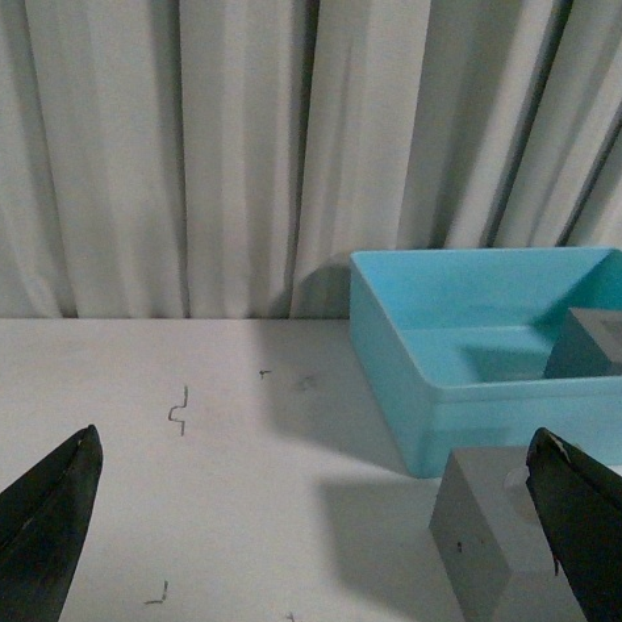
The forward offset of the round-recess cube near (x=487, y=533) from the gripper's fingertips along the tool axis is 12 centimetres.
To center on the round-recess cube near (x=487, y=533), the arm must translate right.
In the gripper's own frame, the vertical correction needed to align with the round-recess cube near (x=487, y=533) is 18 centimetres down.
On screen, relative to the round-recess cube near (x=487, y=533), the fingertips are higher.
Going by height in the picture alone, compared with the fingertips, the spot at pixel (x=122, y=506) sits lower.
